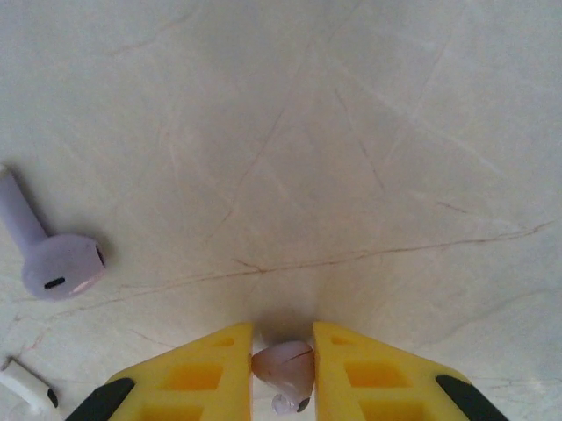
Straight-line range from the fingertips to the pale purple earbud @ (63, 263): 5.7 centimetres.
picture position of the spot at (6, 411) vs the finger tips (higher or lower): Lower.
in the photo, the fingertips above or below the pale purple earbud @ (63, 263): Below.
